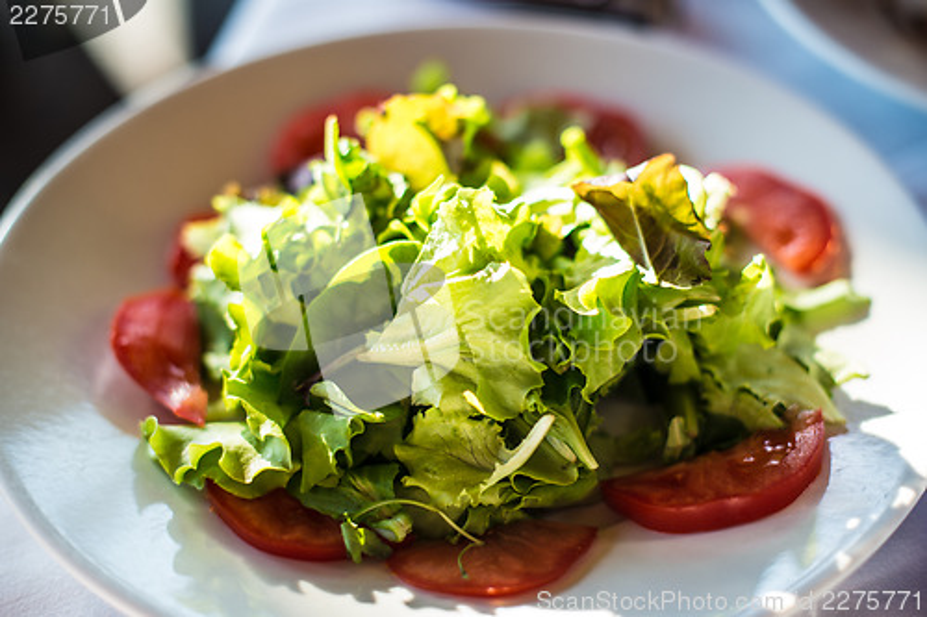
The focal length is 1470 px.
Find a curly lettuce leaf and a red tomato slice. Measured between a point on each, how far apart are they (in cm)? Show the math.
Curly lettuce leaf: pixel (223, 454), depth ≈ 36.0 cm
Red tomato slice: pixel (725, 482), depth ≈ 36.5 cm
Gap in the image plane ≈ 12.4 cm
Depth gap = 36.5 - 36.0 = 0.5 cm
Total distance = √(gap in the image plane² + depth gap²) = √(12.4² + 0.5²) = 12.4 cm
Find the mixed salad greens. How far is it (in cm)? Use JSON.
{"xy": [482, 325], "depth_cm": 35.6}
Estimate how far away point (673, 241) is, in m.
0.364
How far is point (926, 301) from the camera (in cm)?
39.9
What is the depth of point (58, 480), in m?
0.359
